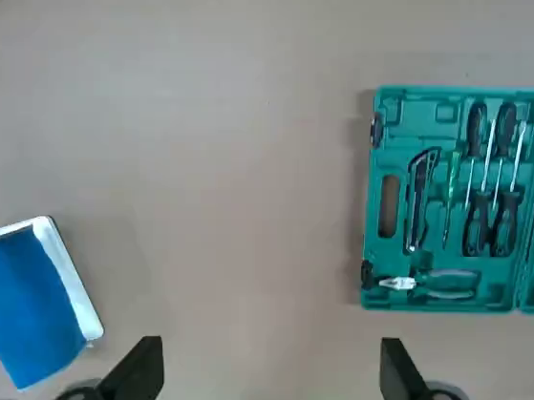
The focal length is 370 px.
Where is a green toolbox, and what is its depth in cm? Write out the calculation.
Pixel: (481, 199)
Edges: (478, 311), (484, 88)
Apparent size = sqrt((484 - 478)^2 + (311 - 88)^2) = 223 px
Real size: about 35.3 cm
Distance = focal length * real size / apparent size = 370 * 35.3 / 223 = 58.6 cm
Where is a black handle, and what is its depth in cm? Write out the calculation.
Pixel: (476, 237)
Edges: (471, 256), (485, 195)
Apparent size = sqrt((485 - 471)^2 + (256 - 195)^2) = 63 px
Real size: about 10.1 cm
Distance = focal length * real size / apparent size = 370 * 10.1 / 63 = 59.3 cm
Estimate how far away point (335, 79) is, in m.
0.552
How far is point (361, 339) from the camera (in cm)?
66.5
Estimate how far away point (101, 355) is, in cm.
69.3
